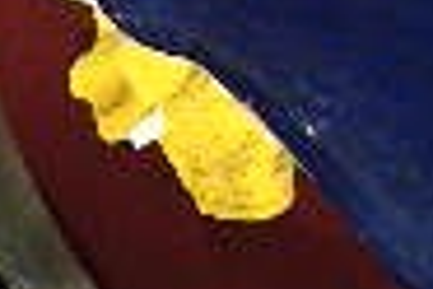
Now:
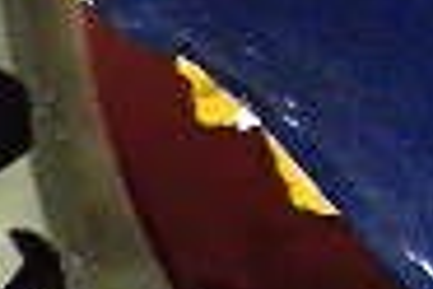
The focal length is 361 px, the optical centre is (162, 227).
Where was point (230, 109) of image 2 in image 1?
[131, 128]
